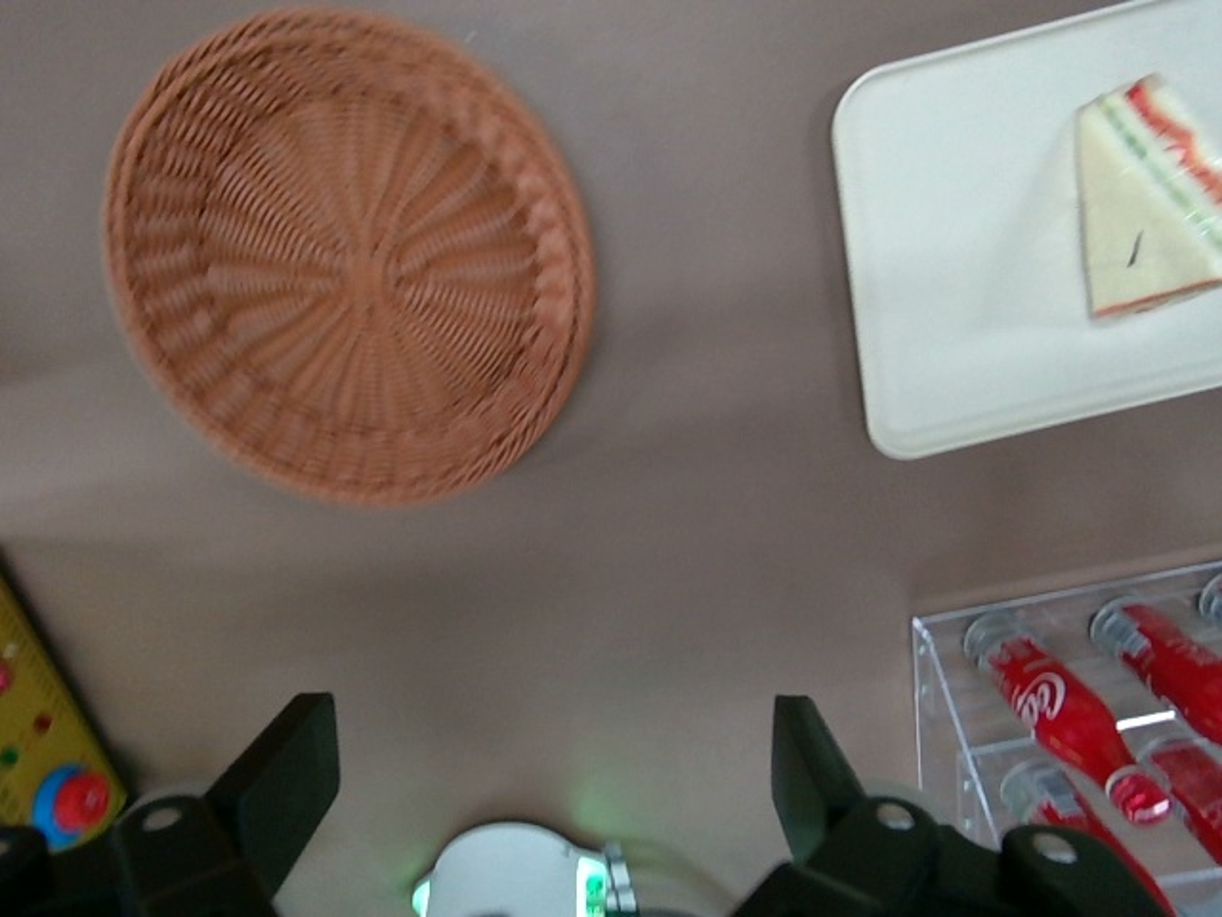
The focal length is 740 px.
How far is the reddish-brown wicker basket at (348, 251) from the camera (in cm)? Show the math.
Physical span ≈ 28.6 cm
Edges: (188, 417), (510, 94)
Span in the image = √((510 - 188)² + (417 - 94)²) = 456 px
Depth = focal length × physical span / span in the image = 740 × 28.6 / 456 = 46.4 cm
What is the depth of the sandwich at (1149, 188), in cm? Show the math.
Physical span ≈ 14.3 cm
Edges: (1143, 79), (1157, 306)
Span in the image = √((1157 - 1143)² + (306 - 79)²) = 227 px
Depth = focal length × physical span / span in the image = 740 × 14.3 / 227 = 46.6 cm
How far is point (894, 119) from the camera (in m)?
0.471
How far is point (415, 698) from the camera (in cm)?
63.2
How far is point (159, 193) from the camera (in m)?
0.437
